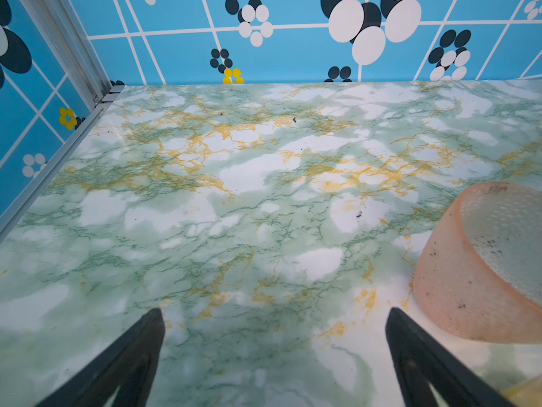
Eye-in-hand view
Operator: Okay, the point at column 152, row 302 versus the point at column 147, row 229: which one's closer to the camera?
Robot: the point at column 152, row 302
Operator: Okay, the point at column 246, row 178 versus the point at column 153, row 355: which one's closer to the camera?
Robot: the point at column 153, row 355
Operator: Okay, the point at column 98, row 367 versus the point at column 447, row 113: which one's closer to the camera?
Robot: the point at column 98, row 367
Operator: How far is it from the point at column 246, row 178 over to the point at column 152, row 302?
Robot: 134 mm
Operator: Tell me how far it is between the point at column 447, row 113 and the point at column 98, row 367.
Robot: 421 mm
Operator: If you measured straight from the point at column 294, row 374 to the point at column 153, row 355 with a ruler, what would you get?
Robot: 93 mm
